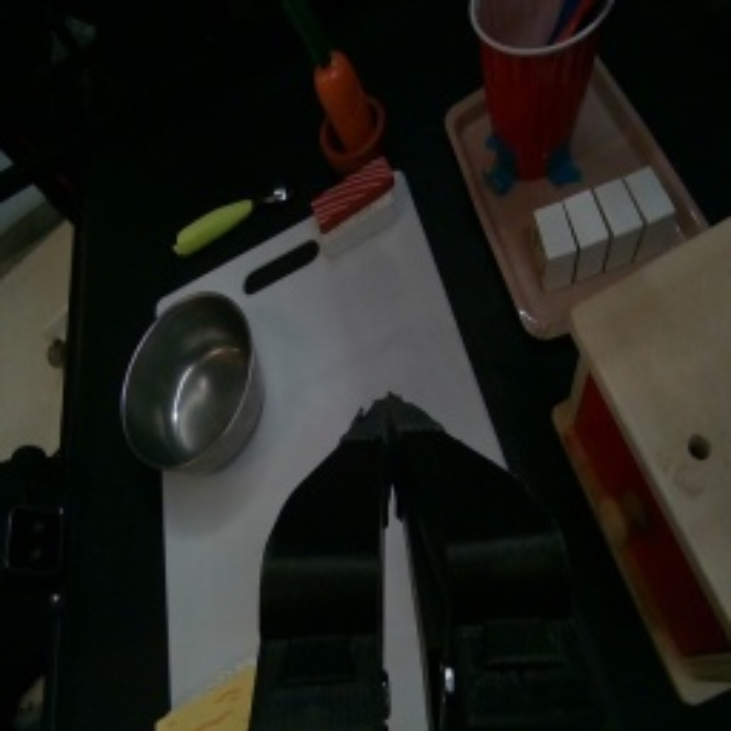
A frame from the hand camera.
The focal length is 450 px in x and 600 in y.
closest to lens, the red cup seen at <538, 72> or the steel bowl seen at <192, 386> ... the red cup
